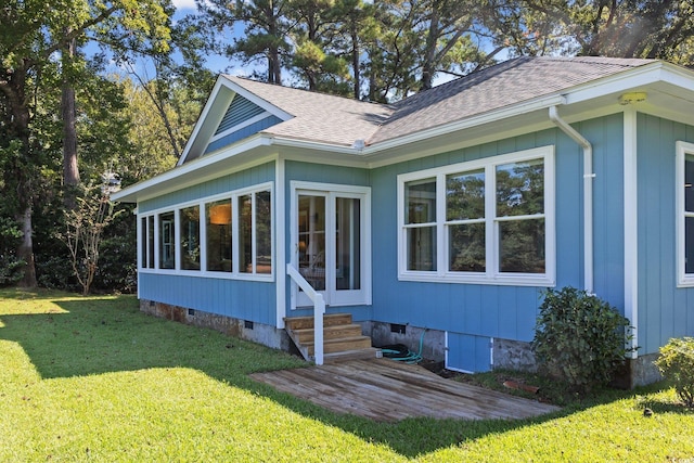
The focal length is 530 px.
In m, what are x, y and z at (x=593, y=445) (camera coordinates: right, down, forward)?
(1.68, 1.45, 3.60)

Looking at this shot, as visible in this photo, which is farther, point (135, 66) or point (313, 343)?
point (135, 66)

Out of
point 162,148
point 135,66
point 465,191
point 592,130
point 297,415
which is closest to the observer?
point 297,415

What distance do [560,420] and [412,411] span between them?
116 cm

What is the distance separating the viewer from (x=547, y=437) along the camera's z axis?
3.77 metres

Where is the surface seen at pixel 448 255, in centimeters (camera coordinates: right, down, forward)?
(128, 30, 670)

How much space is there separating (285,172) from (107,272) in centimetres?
1235

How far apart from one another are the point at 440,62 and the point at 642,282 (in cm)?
1724

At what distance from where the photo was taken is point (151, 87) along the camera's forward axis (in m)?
23.4

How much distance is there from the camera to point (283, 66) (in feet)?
66.2

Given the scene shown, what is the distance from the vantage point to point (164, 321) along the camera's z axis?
34.9 feet

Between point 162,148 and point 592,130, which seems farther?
point 162,148

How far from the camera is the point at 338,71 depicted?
18562mm

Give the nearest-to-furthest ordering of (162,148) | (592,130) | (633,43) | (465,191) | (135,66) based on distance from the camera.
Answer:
(592,130) < (465,191) < (633,43) < (135,66) < (162,148)

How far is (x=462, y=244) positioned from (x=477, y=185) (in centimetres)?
74

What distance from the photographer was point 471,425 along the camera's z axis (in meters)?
4.05

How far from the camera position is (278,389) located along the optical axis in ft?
17.1

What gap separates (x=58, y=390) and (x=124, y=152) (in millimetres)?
15718

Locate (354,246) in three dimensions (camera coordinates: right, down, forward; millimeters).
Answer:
(105, 227, 7938)

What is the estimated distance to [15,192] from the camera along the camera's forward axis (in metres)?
16.2

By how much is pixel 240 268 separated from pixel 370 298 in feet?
6.91

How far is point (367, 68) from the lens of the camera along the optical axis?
811 inches
